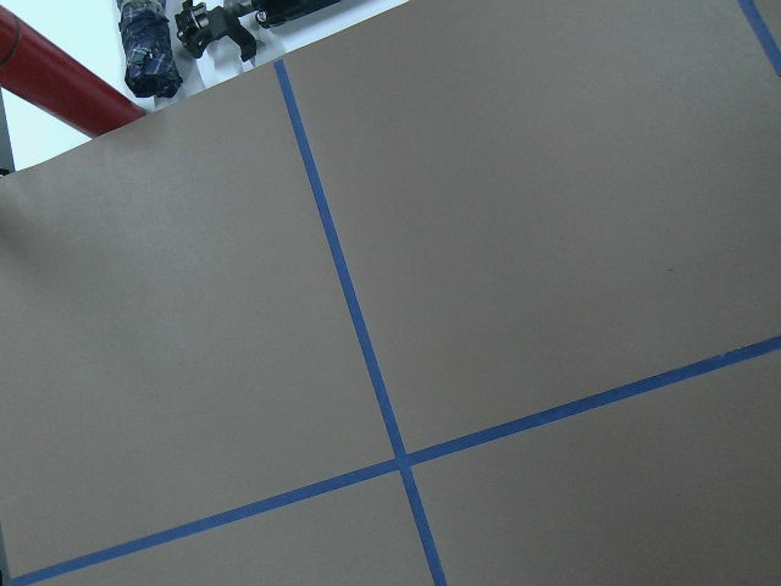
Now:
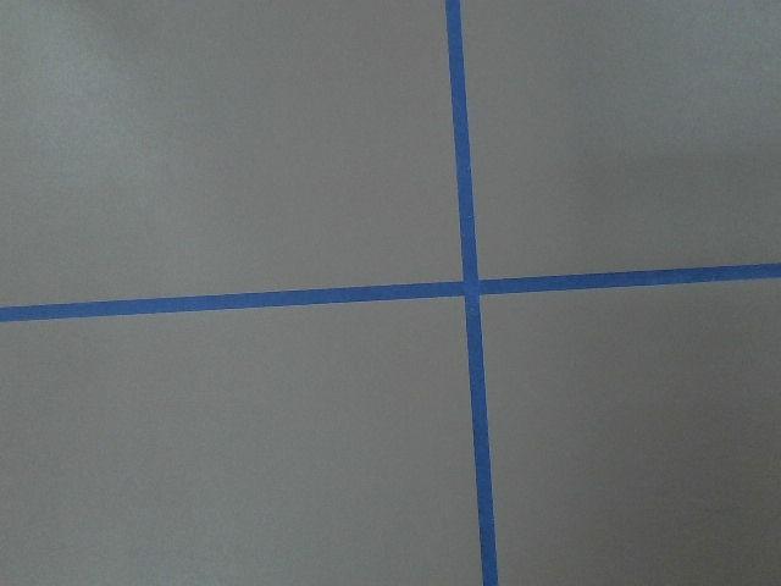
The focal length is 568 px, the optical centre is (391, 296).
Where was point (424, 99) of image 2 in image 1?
[331, 324]
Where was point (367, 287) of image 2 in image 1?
[325, 481]
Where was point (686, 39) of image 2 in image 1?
[515, 221]
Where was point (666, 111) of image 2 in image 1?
[515, 282]
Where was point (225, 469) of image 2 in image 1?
out of view
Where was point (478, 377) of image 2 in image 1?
[426, 533]
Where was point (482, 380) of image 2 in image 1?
[430, 535]
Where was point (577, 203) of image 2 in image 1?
[466, 373]
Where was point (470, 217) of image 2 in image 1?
[387, 406]
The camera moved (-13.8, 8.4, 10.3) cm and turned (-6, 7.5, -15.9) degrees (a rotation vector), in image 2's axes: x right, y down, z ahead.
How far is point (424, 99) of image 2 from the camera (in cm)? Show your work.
In image 1: (331, 324)
Lens distortion: small
With the camera's turn undone = (331, 324) rotated by (6, -7.5, 15.9) degrees = (258, 237)
Disparity in x = 258 - 424 = -166 px
Pixels from centre = 258 - 391 = -133 px
Depth = (focal length × move right - pixels from centre × move ahead) / disparity = (568 × (-13.8) - (-133) × 10.3) / (-166) = (-7838.4 - (-1369.9)) / (-166) = -6468.5 / (-166) = 39.0 cm
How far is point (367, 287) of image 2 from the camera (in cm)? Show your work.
In image 1: (325, 481)
Lens distortion: small
With the camera's turn undone = (325, 481) rotated by (6, -7.5, 15.9) degrees = (211, 387)
Disparity in x = 211 - 367 = -156 px
Pixels from centre = 211 - 391 = -180 px
Depth = (focal length × move right - pixels from centre × move ahead) / disparity = (568 × (-13.8) - (-180) × 10.3) / (-156) = (-7838.4 - (-1854)) / (-156) = -5984.4 / (-156) = 38.4 cm
